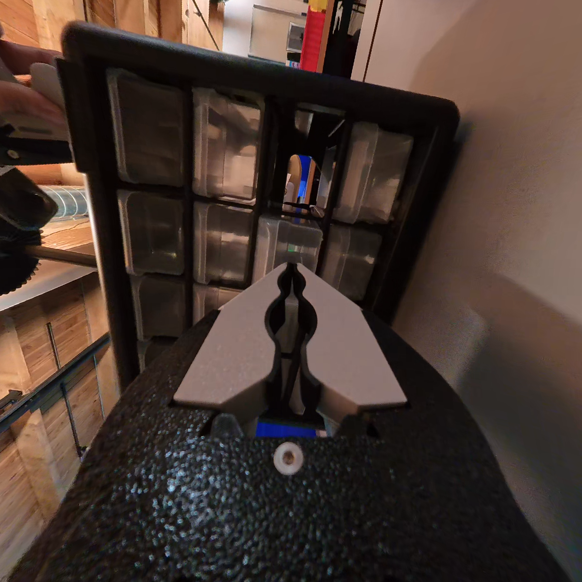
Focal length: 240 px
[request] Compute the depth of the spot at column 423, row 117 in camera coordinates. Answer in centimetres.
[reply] The camera is 13.0 centimetres from the spot at column 423, row 117.
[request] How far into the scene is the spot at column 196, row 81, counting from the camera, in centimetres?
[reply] It's 13.0 centimetres away.
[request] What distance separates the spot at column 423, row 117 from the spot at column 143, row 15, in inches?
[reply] 203.8 inches or so.
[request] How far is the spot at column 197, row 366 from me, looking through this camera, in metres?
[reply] Around 0.074 metres.
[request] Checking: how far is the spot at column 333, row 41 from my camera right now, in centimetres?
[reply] 139.9 centimetres, roughly.
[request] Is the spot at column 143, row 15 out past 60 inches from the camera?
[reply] Yep
